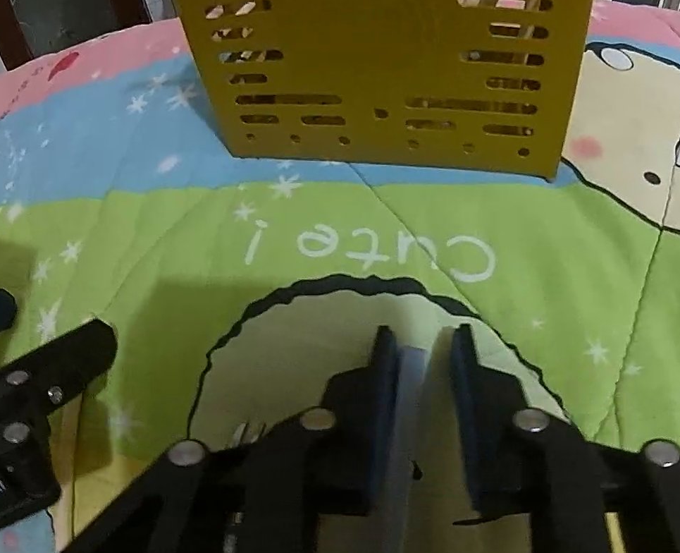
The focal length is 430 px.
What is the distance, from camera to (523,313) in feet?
0.423

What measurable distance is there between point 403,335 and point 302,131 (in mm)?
98

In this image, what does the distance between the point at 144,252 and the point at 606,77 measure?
241mm

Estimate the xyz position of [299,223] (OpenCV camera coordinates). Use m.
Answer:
(-0.016, -0.020, 0.165)

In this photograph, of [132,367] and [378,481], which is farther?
[132,367]

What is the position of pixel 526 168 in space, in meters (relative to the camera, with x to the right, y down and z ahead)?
(0.076, -0.043, 0.162)

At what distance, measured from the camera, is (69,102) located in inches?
10.30

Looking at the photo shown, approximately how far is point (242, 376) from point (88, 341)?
0.056 m

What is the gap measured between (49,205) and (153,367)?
13.5cm

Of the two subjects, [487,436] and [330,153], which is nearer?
[487,436]

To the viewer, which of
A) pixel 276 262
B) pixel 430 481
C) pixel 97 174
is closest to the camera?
pixel 430 481

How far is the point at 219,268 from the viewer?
158 millimetres

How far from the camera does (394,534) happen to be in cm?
9.9

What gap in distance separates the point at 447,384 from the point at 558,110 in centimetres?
10.5

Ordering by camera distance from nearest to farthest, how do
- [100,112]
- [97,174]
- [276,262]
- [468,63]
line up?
[468,63], [276,262], [97,174], [100,112]

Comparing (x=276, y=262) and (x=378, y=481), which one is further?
(x=276, y=262)

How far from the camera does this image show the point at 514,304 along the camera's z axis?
0.430ft

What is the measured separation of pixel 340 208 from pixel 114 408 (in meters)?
0.114

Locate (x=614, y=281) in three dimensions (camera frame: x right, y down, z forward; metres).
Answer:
(0.092, 0.004, 0.126)

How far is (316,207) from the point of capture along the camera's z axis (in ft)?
0.554

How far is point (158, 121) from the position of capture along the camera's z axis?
0.729 ft

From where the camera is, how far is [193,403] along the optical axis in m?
0.129

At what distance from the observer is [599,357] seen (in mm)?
115
